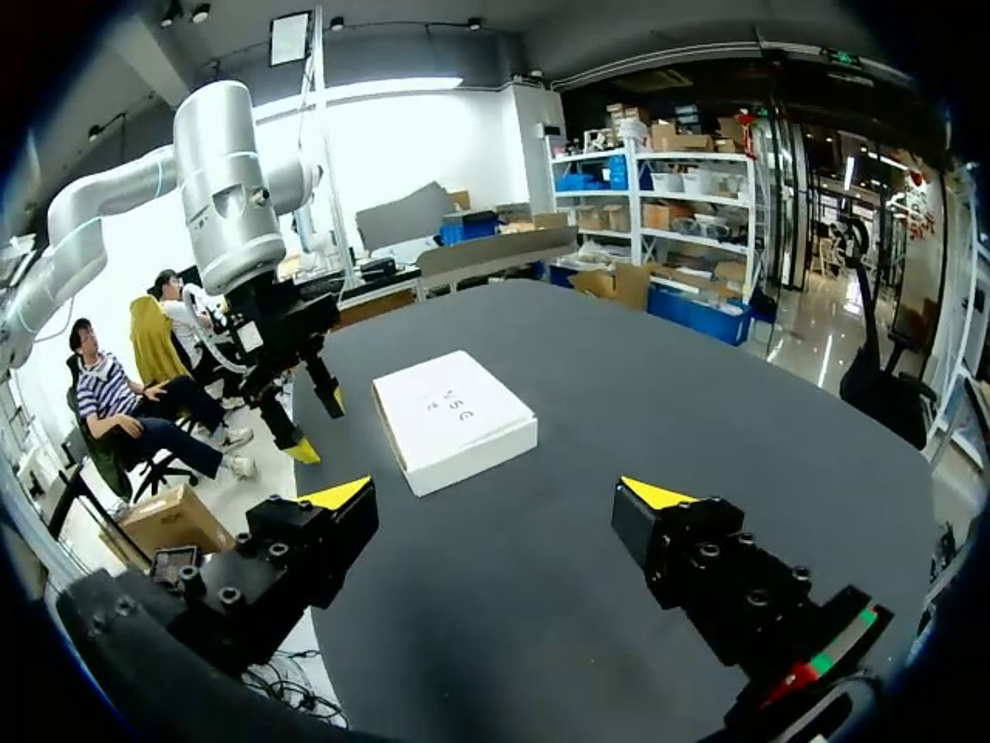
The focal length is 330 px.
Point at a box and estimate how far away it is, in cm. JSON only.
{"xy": [457, 414], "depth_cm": 33.6}
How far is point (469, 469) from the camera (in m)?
0.308
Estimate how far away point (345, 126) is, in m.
2.455
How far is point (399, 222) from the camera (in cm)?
292.6
